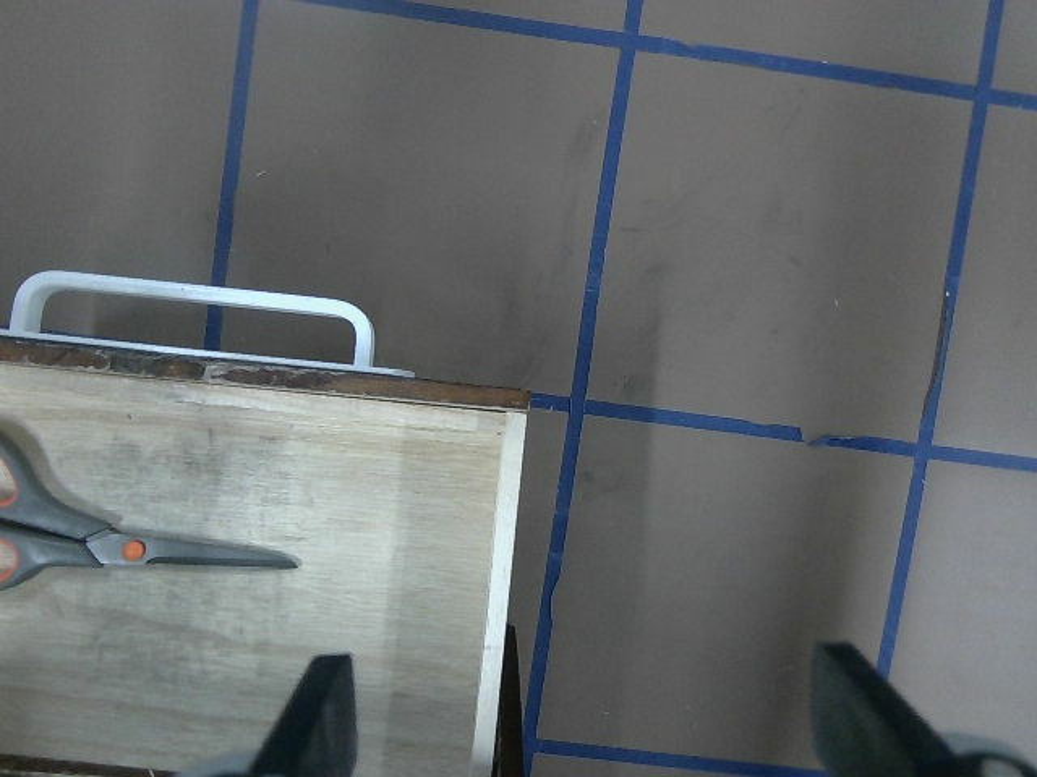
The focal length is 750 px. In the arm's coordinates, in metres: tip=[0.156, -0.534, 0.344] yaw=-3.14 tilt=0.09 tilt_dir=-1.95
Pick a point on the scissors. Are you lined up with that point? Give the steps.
Scissors: pixel (44, 533)
Going straight down, the gripper lands at: (528, 467)
Offset right in the image ≈ -0.245 m
Offset up in the image ≈ -0.012 m
Image right, in the arm's axes = (cos(yaw), sin(yaw)) = (cos(-3.14), sin(-3.14)) = (-1.000, -0.002)
Image up, in the arm's axes = (-sin(yaw), cos(yaw)) = (0.002, -1.000)
Move = offset right × image right + offset up × image up = -0.245 × (-1.000, -0.002) + (-0.012) × (0.002, -1.000) = (0.245, 0.012) m
Target = tip + move = (0.156, -0.534) + (0.245, 0.012) = (0.401, -0.522) m
Length of the move = √(0.245² + 0.012²) = 0.245 m
Lined up (within 0.02 m)? 0.245 ≥ 0.02, so no
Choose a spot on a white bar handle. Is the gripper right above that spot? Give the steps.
White bar handle: pixel (41, 287)
Going straight down, the gripper lands at: (528, 467)
Offset right in the image ≈ -0.228 m
Offset up in the image ≈ 0.107 m
Image right, in the arm's axes = (cos(yaw), sin(yaw)) = (cos(-3.14), sin(-3.14)) = (-1.000, -0.002)
Image up, in the arm's axes = (-sin(yaw), cos(yaw)) = (0.002, -1.000)
Move = offset right × image right + offset up × image up = -0.228 × (-1.000, -0.002) + 0.107 × (0.002, -1.000) = (0.228, -0.107) m
Target = tip + move = (0.156, -0.534) + (0.228, -0.107) = (0.384, -0.641) m
Length of the move = √(0.228² + (-0.107)²) = 0.252 m
Lined up (within 0.02 m)? 0.252 ≥ 0.02, so no
